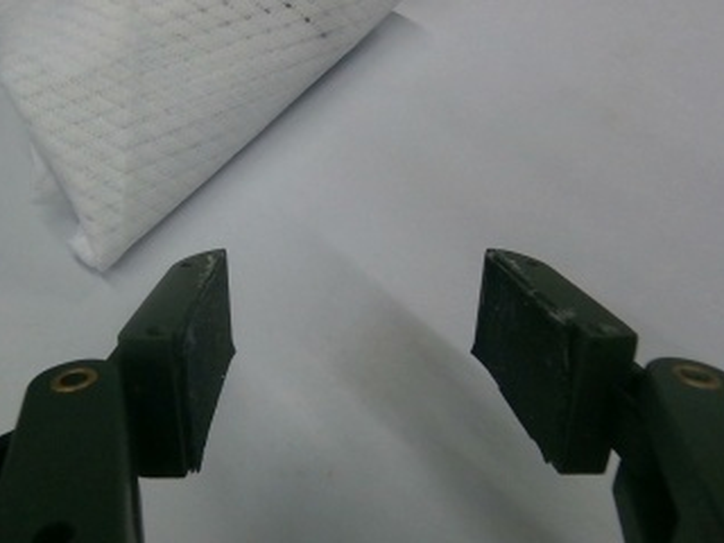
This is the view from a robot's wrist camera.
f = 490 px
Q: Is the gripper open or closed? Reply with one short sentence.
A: The gripper is open.
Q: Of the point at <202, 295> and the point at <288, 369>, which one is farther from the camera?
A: the point at <288, 369>
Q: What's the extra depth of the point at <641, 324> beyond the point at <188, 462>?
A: about 66mm
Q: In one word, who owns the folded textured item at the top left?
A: Unknown
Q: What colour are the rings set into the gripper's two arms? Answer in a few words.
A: Brass or gold-brown
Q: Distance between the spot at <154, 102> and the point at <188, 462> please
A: about 115mm
